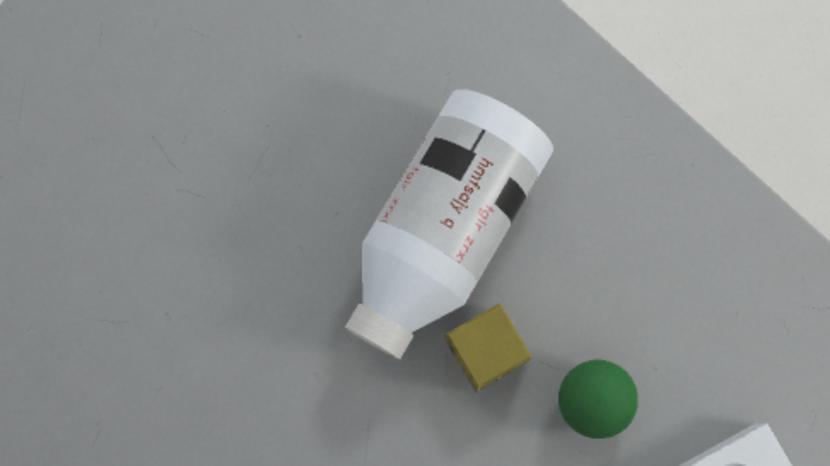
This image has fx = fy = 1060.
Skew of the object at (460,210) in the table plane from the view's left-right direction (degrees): 60°
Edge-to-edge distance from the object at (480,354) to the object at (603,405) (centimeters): 2 cm
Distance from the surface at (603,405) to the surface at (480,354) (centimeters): 6 cm
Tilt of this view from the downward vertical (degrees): 11°
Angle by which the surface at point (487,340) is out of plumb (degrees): 90°
